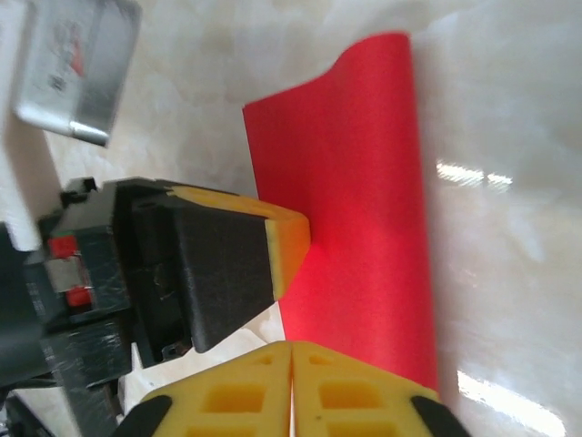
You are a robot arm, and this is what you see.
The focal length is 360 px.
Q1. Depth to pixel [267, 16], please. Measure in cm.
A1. 16.1 centimetres

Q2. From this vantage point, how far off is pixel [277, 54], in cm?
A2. 16.2 centimetres

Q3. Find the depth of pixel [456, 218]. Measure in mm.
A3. 135 millimetres

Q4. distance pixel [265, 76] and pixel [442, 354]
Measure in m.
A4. 0.146 metres

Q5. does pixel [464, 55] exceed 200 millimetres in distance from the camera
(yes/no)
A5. no

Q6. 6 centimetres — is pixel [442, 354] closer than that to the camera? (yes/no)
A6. no

